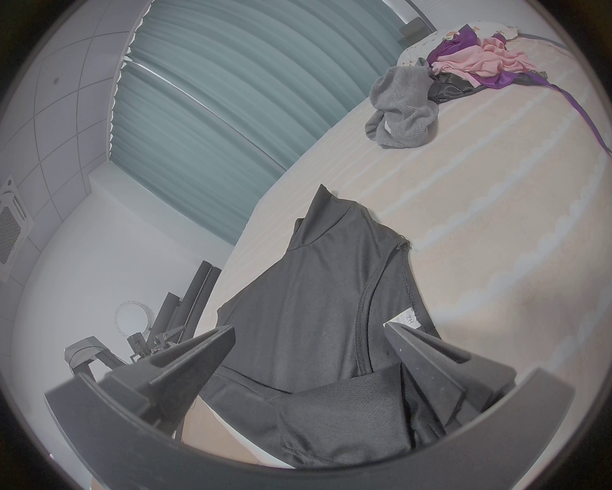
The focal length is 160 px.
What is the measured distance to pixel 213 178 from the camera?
5.621 feet

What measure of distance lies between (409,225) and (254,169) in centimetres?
175.1

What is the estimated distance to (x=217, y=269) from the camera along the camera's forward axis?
224.4 centimetres

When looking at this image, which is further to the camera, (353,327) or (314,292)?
(314,292)

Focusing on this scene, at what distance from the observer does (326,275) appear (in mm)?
232

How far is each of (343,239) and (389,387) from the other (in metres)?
0.19

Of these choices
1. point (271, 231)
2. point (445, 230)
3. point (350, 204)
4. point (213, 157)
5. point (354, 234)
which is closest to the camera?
point (445, 230)

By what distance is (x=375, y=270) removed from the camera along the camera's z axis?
0.17 m

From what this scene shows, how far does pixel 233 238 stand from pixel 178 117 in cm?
182.6

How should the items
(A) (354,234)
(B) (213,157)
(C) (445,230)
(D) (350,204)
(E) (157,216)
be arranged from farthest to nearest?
(E) (157,216)
(B) (213,157)
(D) (350,204)
(A) (354,234)
(C) (445,230)

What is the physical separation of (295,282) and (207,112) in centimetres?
182.6

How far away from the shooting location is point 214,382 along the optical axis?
0.954 feet

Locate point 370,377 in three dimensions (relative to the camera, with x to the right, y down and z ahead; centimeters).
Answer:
(5.6, 11.4, 11.3)

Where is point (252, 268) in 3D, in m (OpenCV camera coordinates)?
(-0.174, 0.079, 0.533)

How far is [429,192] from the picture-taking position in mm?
176

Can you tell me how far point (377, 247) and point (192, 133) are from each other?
2.04 metres

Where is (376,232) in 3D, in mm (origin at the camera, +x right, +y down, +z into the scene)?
(87, -14, 193)

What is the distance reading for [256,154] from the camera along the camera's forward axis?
148.9 cm

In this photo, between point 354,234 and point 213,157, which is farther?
point 213,157

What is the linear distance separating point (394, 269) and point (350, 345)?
8.9cm

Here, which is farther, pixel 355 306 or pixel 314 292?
pixel 314 292

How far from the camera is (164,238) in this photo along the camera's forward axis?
187.0 centimetres

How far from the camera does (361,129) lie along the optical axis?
19.44 inches
